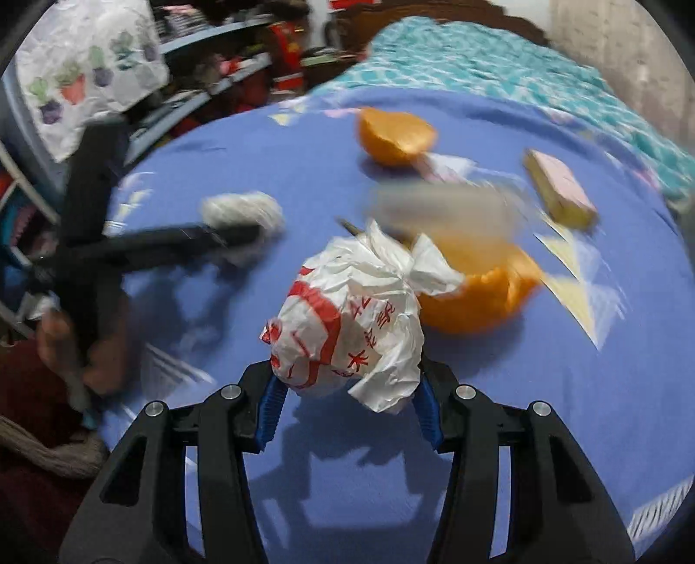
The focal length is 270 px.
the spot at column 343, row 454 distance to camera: 4.9 inches.
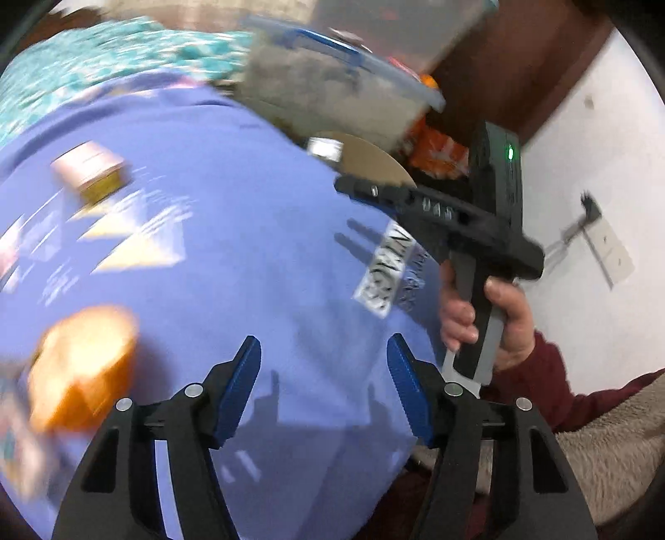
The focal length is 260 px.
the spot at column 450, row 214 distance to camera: 5.6 inches.
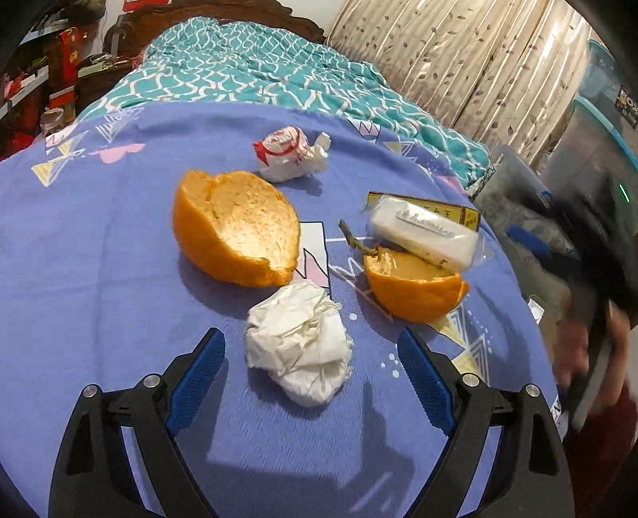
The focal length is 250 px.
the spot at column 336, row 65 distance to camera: 44.2 inches.
